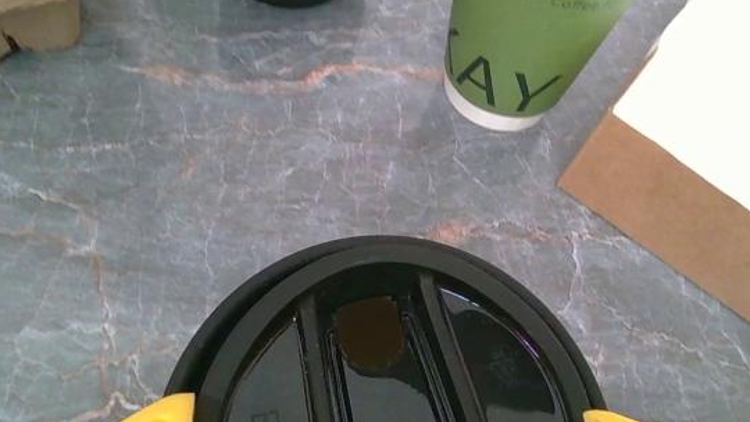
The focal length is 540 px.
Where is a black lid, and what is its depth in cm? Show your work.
Position in the image: (392, 396)
Edge pixels: (197, 405), (602, 405)
Apparent size = 602 − 197 = 405 px
Actual size ≈ 7.1 cm
Distance = focal length × actual size ÷ apparent size = 540 × 7.1 ÷ 405 = 9.5 cm
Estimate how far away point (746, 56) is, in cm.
27.3
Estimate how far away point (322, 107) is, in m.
0.279
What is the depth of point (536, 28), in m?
0.220
